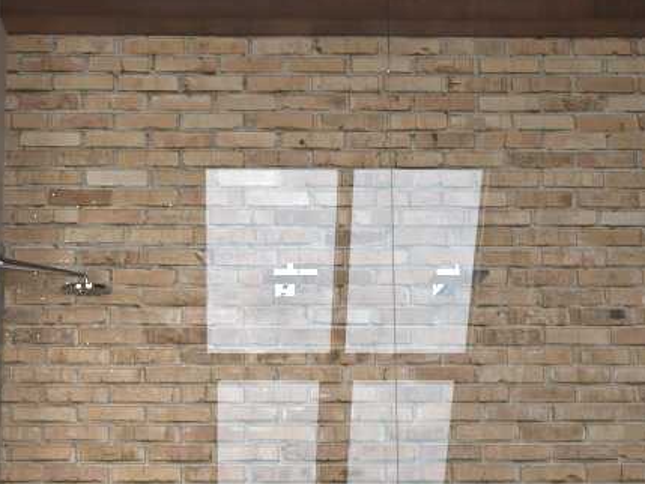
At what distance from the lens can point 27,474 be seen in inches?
158

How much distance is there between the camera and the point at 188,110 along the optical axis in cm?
429

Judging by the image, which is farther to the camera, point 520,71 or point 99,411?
point 520,71

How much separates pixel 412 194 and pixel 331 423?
776mm

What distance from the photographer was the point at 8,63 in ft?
14.0

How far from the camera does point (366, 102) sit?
434 cm

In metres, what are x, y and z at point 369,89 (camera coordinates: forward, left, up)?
(4.35, -0.15, 0.49)

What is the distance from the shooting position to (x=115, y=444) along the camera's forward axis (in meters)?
4.04

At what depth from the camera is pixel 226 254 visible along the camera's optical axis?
4.20 meters

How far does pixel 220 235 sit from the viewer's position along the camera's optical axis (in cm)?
421

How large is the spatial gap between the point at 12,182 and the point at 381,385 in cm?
133

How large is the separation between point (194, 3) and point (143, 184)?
0.62m

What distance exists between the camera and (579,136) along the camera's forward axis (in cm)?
437

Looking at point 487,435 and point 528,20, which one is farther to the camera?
point 528,20

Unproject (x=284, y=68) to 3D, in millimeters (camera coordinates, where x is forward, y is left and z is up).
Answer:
(4345, 123, 559)

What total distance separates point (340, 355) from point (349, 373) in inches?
2.5

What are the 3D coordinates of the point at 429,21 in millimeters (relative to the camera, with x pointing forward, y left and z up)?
(4413, -345, 714)

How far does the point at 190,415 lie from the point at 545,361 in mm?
1122

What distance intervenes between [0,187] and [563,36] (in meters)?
1.88

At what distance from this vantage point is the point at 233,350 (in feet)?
13.6
